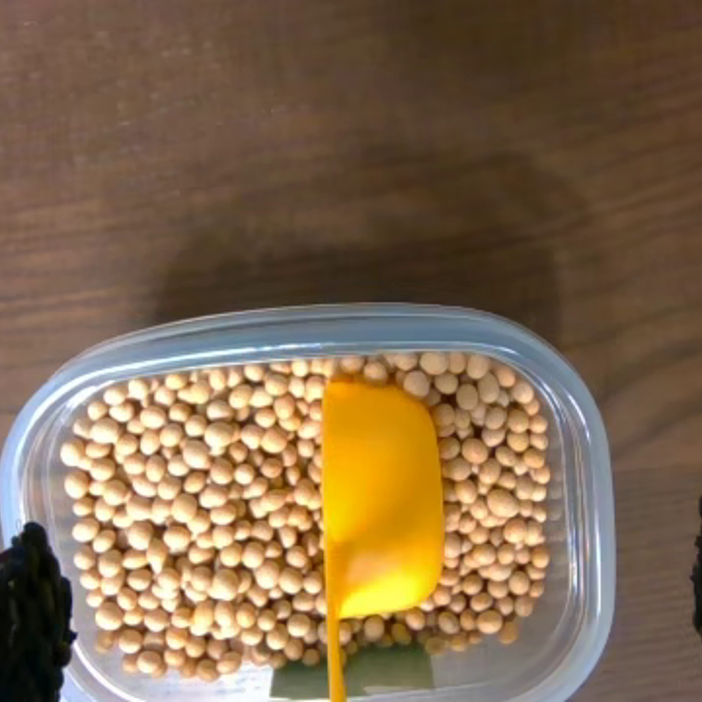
the yellow scoop at (381, 459) along-axis offset from fingertips (mm) = 67
